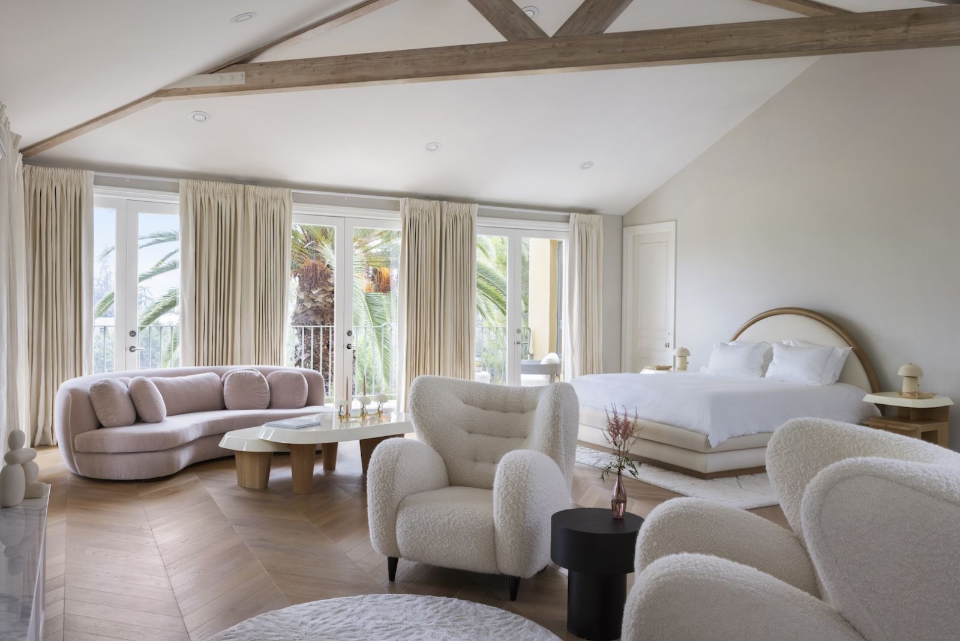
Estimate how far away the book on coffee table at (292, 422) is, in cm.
447.3
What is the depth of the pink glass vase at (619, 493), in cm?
252.9
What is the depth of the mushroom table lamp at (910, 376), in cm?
510.2
